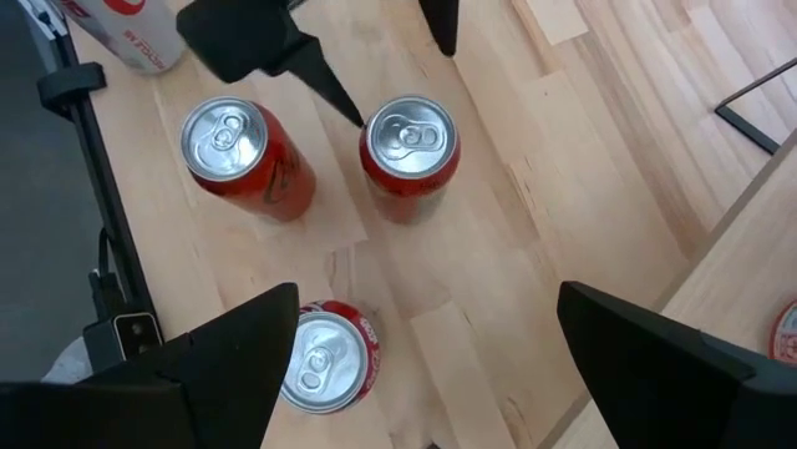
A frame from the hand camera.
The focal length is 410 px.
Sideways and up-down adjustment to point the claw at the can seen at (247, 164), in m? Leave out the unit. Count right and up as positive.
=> -0.100, 0.006
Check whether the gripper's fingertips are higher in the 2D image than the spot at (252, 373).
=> Yep
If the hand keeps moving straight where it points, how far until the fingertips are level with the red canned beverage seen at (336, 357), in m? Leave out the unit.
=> 0.087
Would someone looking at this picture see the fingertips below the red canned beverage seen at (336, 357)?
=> Nope
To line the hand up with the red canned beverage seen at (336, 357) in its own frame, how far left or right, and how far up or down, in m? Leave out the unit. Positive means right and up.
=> -0.042, -0.089
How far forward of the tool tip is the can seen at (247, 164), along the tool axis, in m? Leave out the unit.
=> 0.144
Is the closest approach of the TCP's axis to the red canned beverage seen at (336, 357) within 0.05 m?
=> Nope
